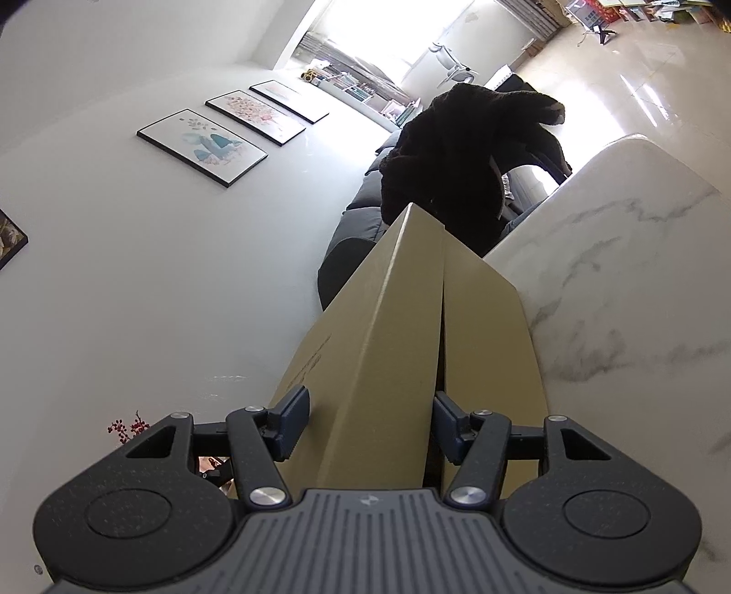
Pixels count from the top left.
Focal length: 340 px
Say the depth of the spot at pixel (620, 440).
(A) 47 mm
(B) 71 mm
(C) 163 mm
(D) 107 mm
C
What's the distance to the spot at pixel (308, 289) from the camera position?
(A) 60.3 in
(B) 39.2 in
A
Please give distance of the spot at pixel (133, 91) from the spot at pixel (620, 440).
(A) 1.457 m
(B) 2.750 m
B
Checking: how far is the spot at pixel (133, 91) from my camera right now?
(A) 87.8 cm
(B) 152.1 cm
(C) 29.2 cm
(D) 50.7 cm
B
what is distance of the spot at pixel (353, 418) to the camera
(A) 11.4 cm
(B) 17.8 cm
A
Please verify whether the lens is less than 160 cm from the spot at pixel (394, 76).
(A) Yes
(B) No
B
